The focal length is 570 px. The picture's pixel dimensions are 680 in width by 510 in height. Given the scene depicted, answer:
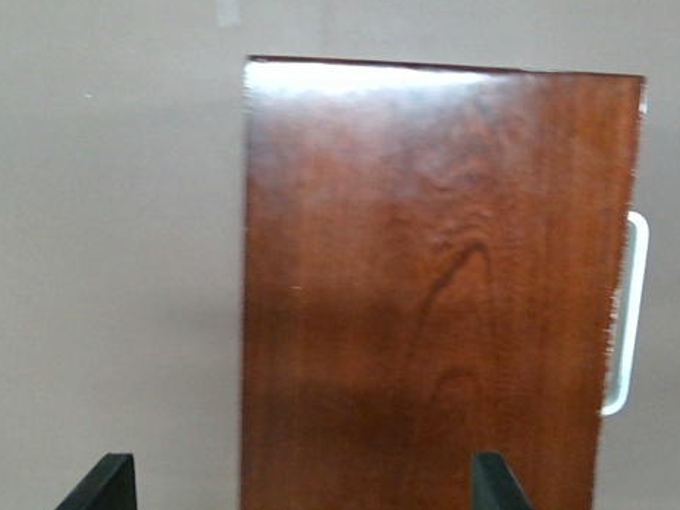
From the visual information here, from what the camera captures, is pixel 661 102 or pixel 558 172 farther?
pixel 661 102

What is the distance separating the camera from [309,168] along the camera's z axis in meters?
0.374

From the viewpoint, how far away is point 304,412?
1.317 ft

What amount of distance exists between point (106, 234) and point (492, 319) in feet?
1.350

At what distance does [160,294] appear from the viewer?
23.83 inches

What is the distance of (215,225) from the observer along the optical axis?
1.945 ft

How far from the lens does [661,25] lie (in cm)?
55.3

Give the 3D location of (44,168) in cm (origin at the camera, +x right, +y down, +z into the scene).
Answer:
(-30.5, -9.0, 58.5)

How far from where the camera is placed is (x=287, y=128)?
1.216ft

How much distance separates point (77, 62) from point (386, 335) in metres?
0.425

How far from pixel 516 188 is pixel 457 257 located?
0.059 meters

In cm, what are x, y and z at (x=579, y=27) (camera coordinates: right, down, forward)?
(23.5, -22.3, 55.5)

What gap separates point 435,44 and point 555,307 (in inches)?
11.94

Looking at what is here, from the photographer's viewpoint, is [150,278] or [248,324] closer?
[248,324]

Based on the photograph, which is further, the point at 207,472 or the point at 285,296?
the point at 207,472

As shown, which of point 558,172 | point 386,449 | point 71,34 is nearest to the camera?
point 558,172

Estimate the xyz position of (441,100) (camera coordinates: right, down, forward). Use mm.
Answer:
(65, -99, 367)

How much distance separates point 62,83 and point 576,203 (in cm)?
49.8

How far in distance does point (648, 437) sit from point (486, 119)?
1.490 ft

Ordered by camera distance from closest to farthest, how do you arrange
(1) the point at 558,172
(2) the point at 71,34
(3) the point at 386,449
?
(1) the point at 558,172
(3) the point at 386,449
(2) the point at 71,34

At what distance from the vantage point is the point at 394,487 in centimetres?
40.9

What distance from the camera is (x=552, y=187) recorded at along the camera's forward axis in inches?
14.73

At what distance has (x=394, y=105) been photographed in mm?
368
